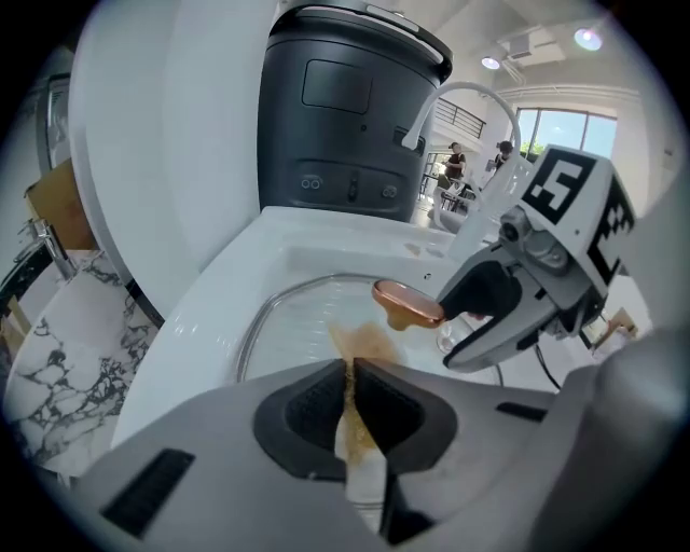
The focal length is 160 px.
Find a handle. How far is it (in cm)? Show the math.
Pixel: (408, 303)
Endpoints: (372, 293), (438, 326)
Span in the image = √((438 − 372)² + (326 − 293)²) = 74 px
Real span ≈ 6.7 cm
Distance from the camera = focal length × real span / span in the image = 160 × 6.7 / 74 = 14.5 cm
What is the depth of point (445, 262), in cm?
31.3
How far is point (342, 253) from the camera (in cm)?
28.4
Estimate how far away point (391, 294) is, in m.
0.14
